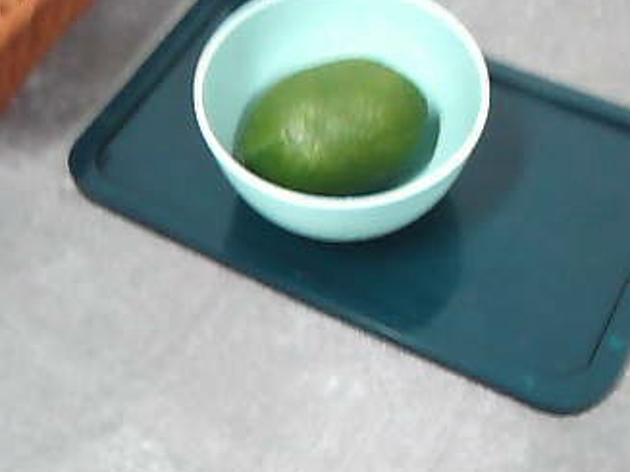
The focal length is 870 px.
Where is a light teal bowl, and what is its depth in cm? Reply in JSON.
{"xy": [449, 60], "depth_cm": 37.3}
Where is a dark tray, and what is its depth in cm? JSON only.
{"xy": [575, 266], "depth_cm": 38.2}
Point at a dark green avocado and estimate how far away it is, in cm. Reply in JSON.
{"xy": [334, 128], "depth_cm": 35.1}
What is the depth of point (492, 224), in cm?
39.4
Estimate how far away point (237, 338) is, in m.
0.371
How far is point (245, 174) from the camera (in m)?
0.332
